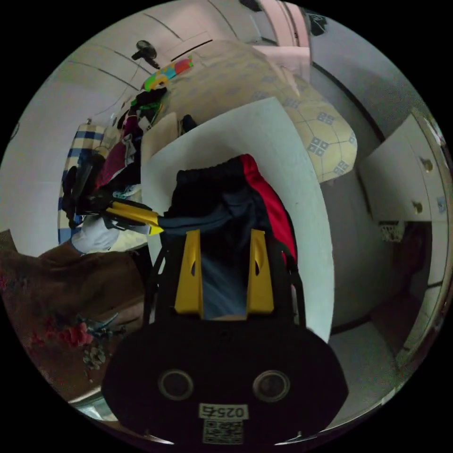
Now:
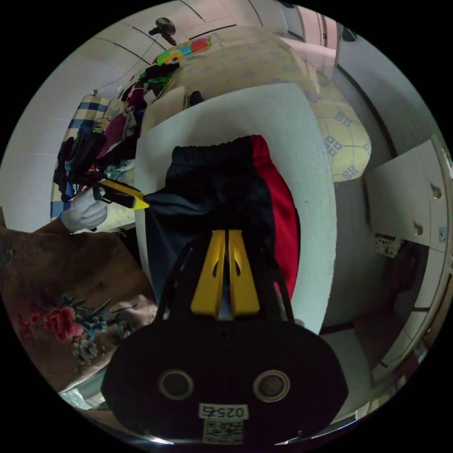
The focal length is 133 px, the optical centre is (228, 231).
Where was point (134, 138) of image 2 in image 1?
[137, 166]
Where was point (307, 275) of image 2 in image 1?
[309, 269]
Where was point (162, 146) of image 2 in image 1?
[164, 171]
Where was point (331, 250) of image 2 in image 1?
[327, 242]
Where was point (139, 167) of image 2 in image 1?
[145, 192]
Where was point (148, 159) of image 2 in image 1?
[153, 184]
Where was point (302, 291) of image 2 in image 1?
[307, 284]
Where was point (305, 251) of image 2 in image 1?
[302, 247]
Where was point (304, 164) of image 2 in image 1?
[289, 170]
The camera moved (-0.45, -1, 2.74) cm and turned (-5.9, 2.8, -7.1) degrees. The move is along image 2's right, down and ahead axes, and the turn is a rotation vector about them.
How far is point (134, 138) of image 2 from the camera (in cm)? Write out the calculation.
Same point in image 1: (137, 166)
Lens distortion: too large to triangulate
Depth by eye ≈ 38.1 cm
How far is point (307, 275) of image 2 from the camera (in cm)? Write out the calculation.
Same point in image 1: (309, 269)
Lens distortion: too large to triangulate
Depth by eye ≈ 17.7 cm
